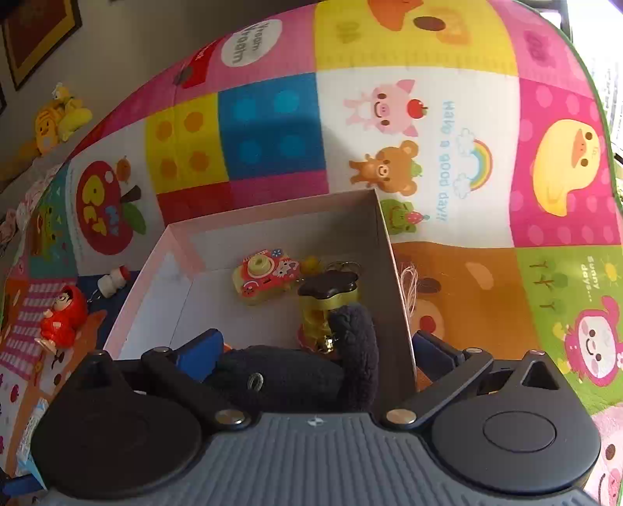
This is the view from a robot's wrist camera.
range to the spot at column 264, row 169 (centimeters) ... 27.1
range to the spot at column 239, row 237 (centimeters) ... 25.2
farther from lens, the spot at column 316, row 39 or the spot at column 109, row 468 ... spot at column 316, row 39
